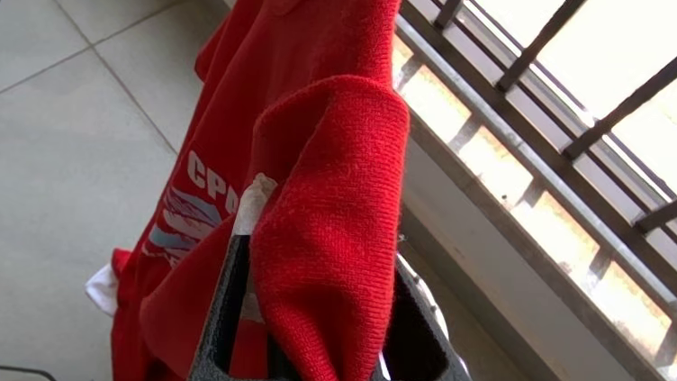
the surface at column 644, row 56 distance to camera ... 723 millimetres
the surface at column 7, row 357 → the surface at column 576, row 277 length ... 823 millimetres
the surface at column 532, row 13 z-depth ... 809 millimetres
nearest to cam (the surface at column 576, row 277|the surface at column 478, row 301) ... the surface at column 576, row 277
deeper of the surface at column 69, row 166 and the surface at column 7, row 357 ... the surface at column 69, row 166
the surface at column 496, row 291 depth estimate ... 931 millimetres
Euclidean distance the surface at column 532, row 13 to the surface at column 496, row 291 ... 404 millimetres
estimated 3D distance, the surface at column 69, row 166 to the surface at column 644, row 56 ... 854 millimetres
